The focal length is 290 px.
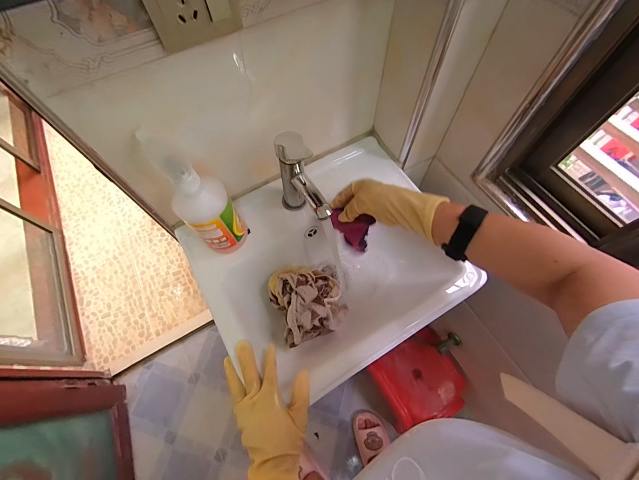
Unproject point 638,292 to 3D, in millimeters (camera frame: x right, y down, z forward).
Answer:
(293, 48, 260)

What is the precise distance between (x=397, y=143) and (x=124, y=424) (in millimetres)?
1453

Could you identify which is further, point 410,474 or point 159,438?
point 159,438

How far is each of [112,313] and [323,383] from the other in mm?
1508

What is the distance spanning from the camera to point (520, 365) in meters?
0.699

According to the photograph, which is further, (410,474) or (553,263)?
(553,263)

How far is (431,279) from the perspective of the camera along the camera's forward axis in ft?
1.713

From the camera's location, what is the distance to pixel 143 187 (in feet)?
1.356

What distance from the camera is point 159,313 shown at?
1459 millimetres

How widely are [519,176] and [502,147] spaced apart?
104 millimetres

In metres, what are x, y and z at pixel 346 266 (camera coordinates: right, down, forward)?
(0.058, 0.055, 0.603)

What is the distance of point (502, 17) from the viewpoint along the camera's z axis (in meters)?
0.381

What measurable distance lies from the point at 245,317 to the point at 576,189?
0.603m

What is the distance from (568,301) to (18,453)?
1.259 metres

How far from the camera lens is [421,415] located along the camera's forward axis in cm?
98.3

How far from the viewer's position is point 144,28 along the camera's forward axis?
27.6 cm

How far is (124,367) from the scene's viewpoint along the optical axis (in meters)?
1.279

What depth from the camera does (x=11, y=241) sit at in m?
1.633

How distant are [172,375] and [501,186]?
54.75 inches

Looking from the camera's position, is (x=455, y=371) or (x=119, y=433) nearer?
(x=455, y=371)

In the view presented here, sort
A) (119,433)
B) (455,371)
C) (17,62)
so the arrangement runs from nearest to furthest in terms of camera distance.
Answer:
(17,62)
(455,371)
(119,433)

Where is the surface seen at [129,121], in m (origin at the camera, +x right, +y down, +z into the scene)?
(-0.218, -0.136, 0.330)

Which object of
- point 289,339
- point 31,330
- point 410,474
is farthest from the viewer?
point 31,330
